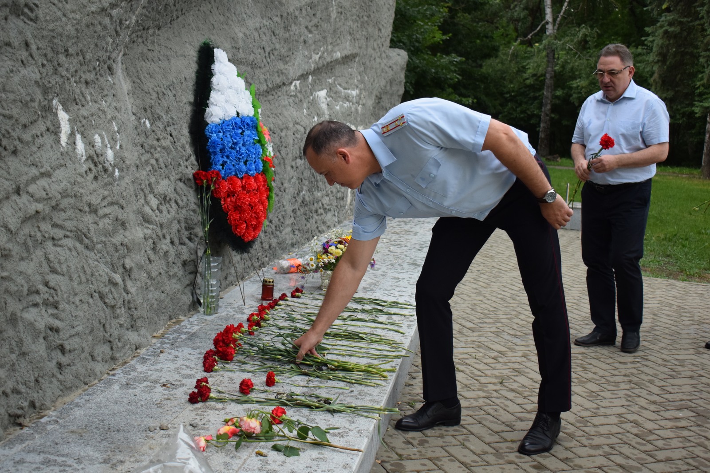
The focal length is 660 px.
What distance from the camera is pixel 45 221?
9.68 feet

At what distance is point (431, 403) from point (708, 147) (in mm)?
20127

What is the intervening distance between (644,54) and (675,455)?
83.4 feet

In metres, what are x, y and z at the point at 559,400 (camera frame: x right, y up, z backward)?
(0.96, -0.77, -3.12)

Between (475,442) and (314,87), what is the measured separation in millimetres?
5108

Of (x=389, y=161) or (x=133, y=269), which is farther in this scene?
(x=133, y=269)

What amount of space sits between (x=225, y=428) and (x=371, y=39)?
25.0ft

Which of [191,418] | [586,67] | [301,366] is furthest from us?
[586,67]

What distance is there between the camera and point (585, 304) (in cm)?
589

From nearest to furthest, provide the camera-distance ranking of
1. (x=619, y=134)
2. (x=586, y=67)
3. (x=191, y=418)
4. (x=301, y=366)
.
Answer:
1. (x=191, y=418)
2. (x=301, y=366)
3. (x=619, y=134)
4. (x=586, y=67)

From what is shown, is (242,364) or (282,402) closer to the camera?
(282,402)

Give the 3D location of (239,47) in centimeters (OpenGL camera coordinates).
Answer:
(-91, 149, -523)

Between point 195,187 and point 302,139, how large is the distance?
2424mm

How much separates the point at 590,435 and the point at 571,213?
1196mm

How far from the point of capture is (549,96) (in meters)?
25.3

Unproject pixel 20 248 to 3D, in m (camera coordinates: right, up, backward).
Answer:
(-1.42, -0.05, -2.80)

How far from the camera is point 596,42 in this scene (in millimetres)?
29062

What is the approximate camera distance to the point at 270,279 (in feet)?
15.5

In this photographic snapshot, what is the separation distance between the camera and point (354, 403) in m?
3.05

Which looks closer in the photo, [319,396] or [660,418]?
[319,396]

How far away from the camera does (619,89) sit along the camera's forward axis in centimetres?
456

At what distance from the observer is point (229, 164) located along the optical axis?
4.45 m

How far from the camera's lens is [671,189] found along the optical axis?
16.8 meters
